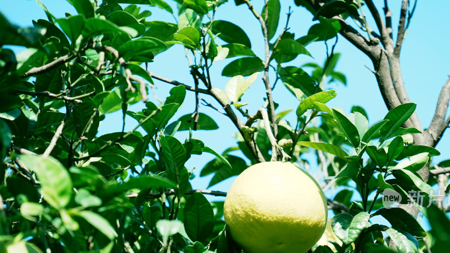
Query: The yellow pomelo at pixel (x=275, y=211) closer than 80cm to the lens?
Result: no
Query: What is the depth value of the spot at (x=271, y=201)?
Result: 113cm
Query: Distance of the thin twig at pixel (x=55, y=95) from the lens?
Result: 111cm
